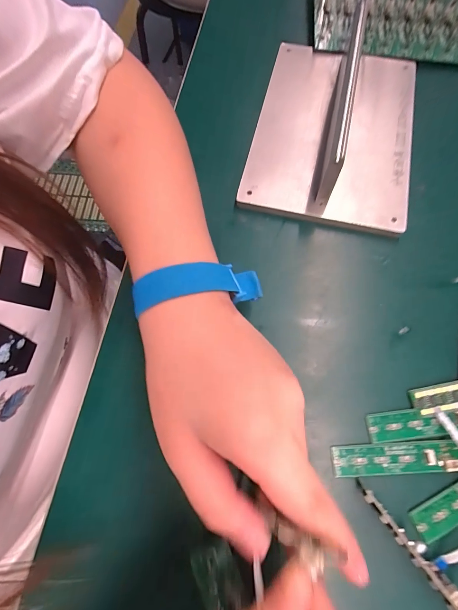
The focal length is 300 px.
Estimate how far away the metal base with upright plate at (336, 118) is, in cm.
25.6
